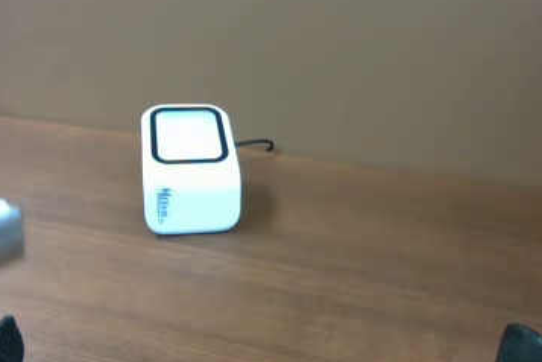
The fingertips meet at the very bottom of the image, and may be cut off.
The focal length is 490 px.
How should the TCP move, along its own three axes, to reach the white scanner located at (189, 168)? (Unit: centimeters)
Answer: left 6.6 centimetres; down 11.7 centimetres; forward 33.5 centimetres
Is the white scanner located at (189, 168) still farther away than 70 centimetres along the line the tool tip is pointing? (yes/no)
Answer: no
